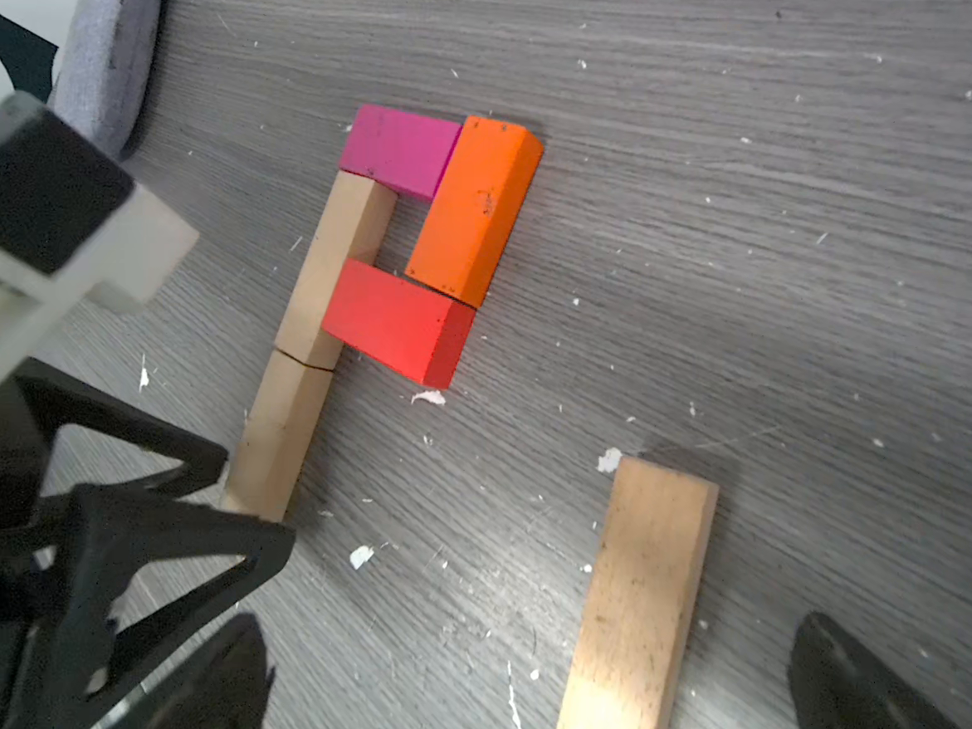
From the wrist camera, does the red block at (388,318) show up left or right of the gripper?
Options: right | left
left
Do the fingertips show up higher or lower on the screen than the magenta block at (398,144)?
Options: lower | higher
lower
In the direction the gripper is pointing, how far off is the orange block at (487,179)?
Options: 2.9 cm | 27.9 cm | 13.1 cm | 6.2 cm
13.1 cm
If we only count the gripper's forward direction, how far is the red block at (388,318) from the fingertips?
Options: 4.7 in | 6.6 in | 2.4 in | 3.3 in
4.7 in
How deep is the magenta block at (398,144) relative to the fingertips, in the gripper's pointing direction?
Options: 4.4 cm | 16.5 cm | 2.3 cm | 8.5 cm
16.5 cm
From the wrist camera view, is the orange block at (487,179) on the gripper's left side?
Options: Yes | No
Yes
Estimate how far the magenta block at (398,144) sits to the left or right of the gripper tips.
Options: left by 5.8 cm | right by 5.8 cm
left by 5.8 cm
